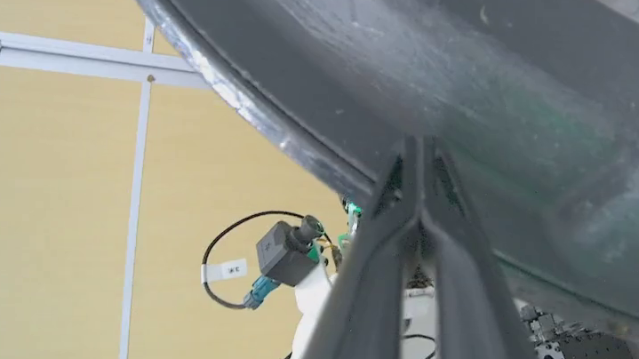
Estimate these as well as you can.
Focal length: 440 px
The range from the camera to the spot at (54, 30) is 84 centimeters.
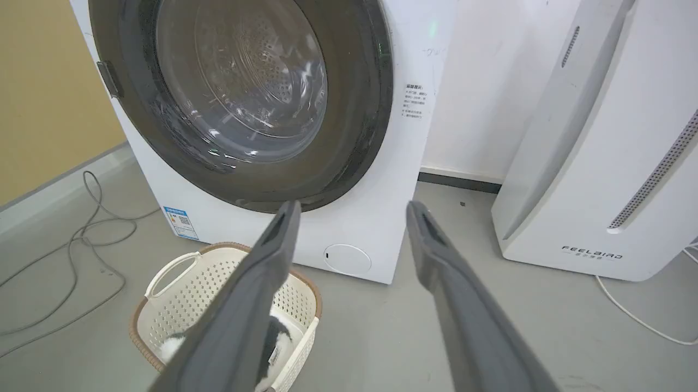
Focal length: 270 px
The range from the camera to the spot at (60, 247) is 75 centimeters.
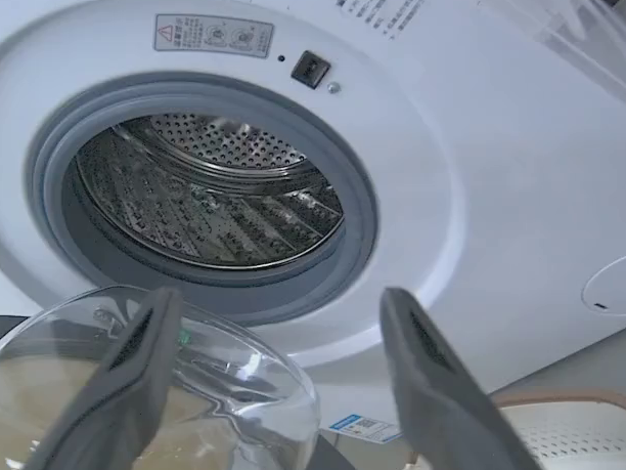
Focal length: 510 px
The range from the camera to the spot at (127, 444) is 8 centimeters.
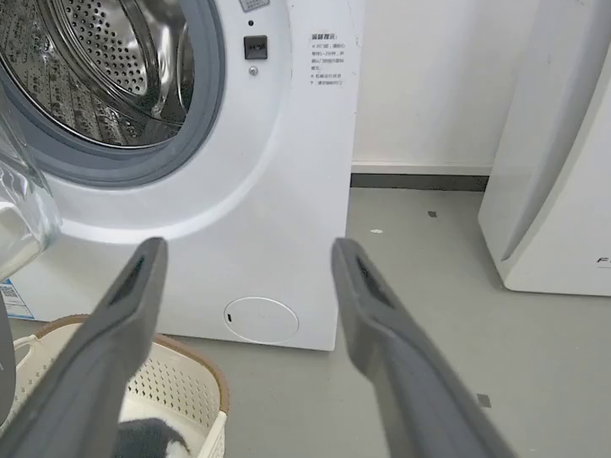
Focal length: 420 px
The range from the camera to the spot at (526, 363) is 69 centimeters.
